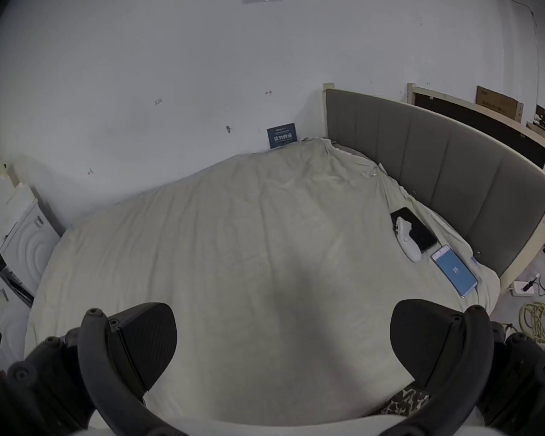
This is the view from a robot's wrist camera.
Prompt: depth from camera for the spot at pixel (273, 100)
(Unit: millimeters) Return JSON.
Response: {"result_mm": 998}

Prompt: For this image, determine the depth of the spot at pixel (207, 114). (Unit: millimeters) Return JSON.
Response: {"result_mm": 956}

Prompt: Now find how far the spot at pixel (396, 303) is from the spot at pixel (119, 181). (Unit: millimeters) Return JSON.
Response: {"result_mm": 1487}

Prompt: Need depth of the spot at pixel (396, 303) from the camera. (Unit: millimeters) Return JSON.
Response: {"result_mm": 365}

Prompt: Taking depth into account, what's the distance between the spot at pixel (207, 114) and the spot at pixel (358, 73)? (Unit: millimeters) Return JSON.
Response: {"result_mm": 993}

